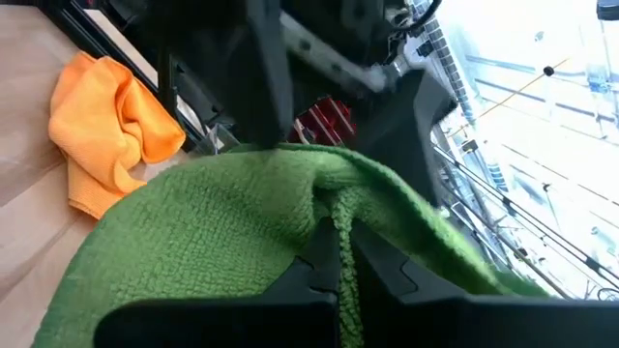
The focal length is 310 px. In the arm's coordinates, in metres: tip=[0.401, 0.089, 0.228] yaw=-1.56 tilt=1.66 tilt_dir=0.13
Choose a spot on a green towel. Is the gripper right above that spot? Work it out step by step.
Green towel: at (333, 209)
Where the gripper would land: (342, 228)
Error right in the picture ≈ -0.009 m
Error up in the picture ≈ -0.005 m, ignoring height (the point only appears above the landing spot because of the viewpoint)
Picture right, in the arm's axes = (cos(yaw), sin(yaw)) = (cos(-1.56), sin(-1.56)) = (0.011, -1.000)
Picture up, in the arm's axes = (-sin(yaw), cos(yaw)) = (1.000, 0.011)
Move = error right * picture right + error up * picture up = -0.009 * (0.011, -1.000) + (-0.005) * (1.000, 0.011) = (-0.005, 0.009) m
New position = tip + move = (0.401, 0.089) + (-0.005, 0.009) = (0.396, 0.098) m
Length of the move = sqrt((-0.005)^2 + 0.009^2) = 0.010 m
Lined up (within 0.02 m)? 0.010 < 0.02, so yes
